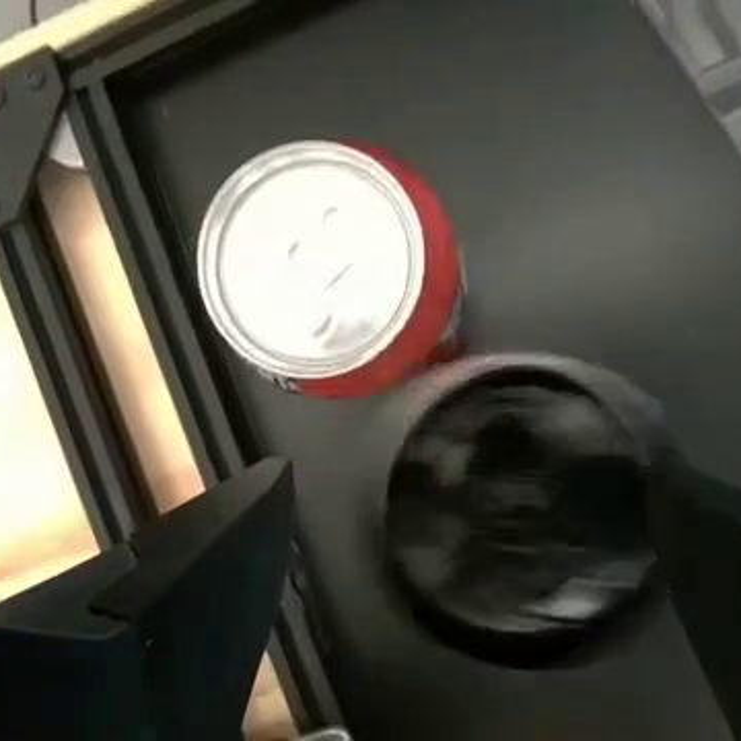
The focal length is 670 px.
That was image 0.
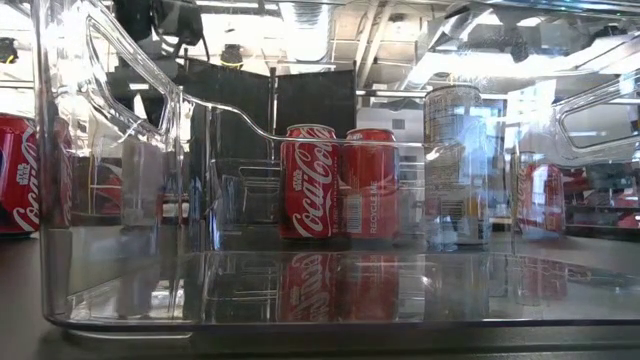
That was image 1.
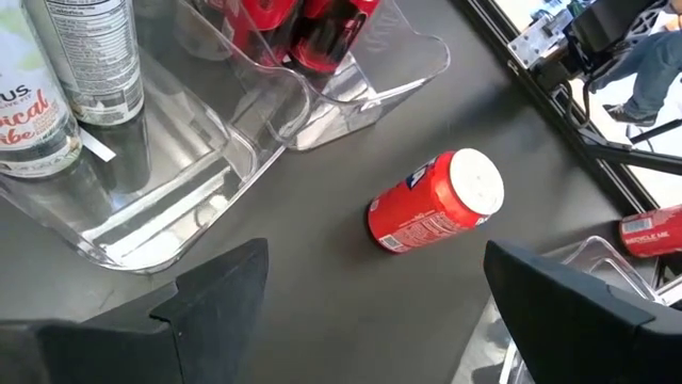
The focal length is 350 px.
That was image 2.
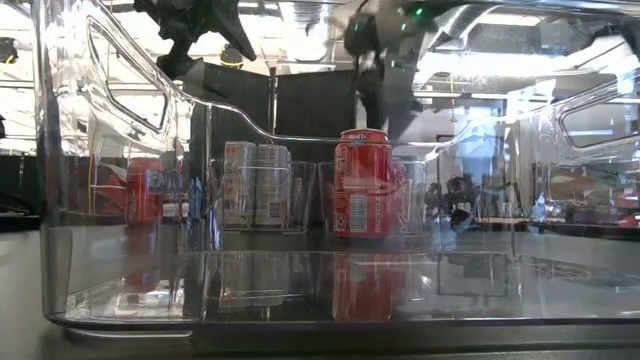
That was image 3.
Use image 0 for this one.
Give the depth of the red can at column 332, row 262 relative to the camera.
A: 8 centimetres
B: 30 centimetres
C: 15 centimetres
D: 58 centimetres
C: 15 centimetres
